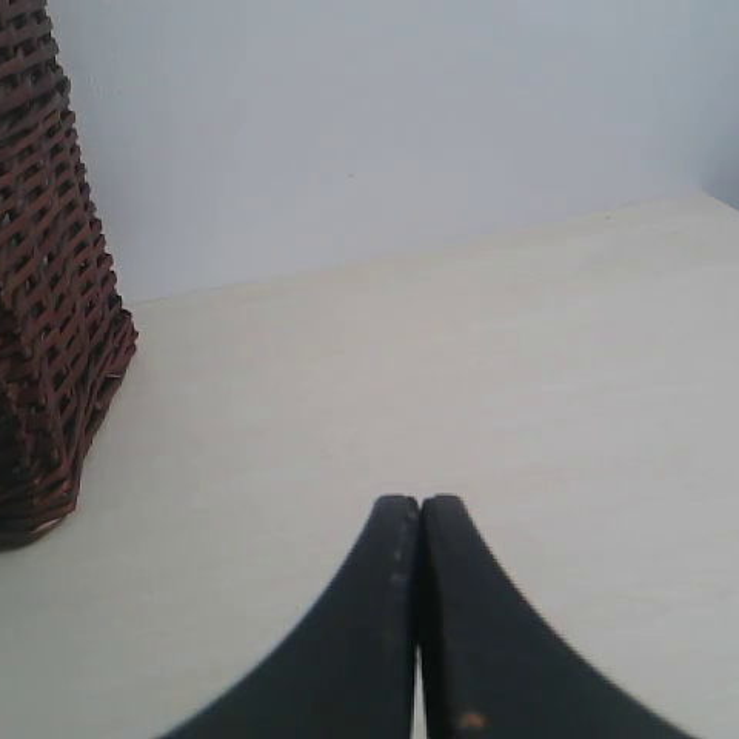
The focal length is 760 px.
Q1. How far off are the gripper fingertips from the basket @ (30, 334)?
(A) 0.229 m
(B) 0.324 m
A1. (B)

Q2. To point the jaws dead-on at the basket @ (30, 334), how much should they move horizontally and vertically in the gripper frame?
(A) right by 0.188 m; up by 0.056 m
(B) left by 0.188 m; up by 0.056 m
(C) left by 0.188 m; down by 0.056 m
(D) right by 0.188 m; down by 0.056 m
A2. (C)

